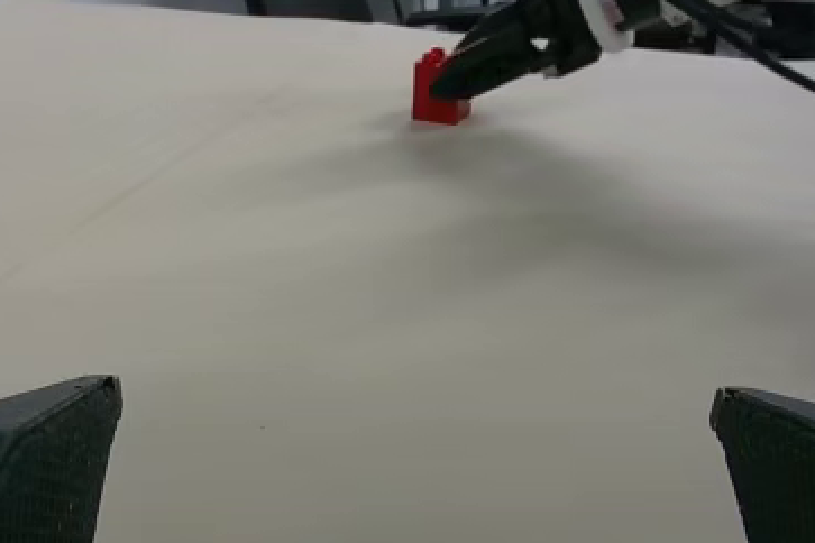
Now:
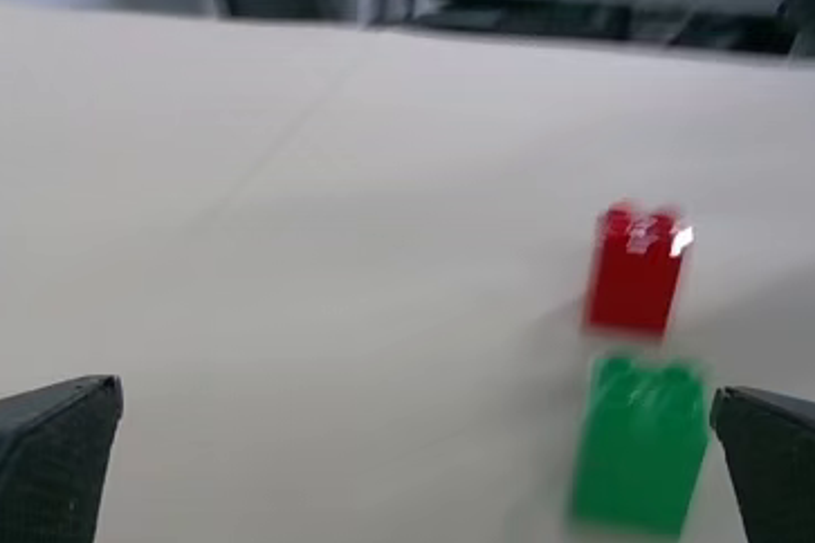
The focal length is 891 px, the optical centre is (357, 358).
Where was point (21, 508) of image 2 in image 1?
on the gripper
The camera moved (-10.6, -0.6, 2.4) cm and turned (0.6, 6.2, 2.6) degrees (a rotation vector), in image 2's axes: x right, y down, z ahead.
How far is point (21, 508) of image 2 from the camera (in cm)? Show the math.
Match in image 1: it moves with the camera, so can't triangulate
Estimated depth: about 7.3 cm
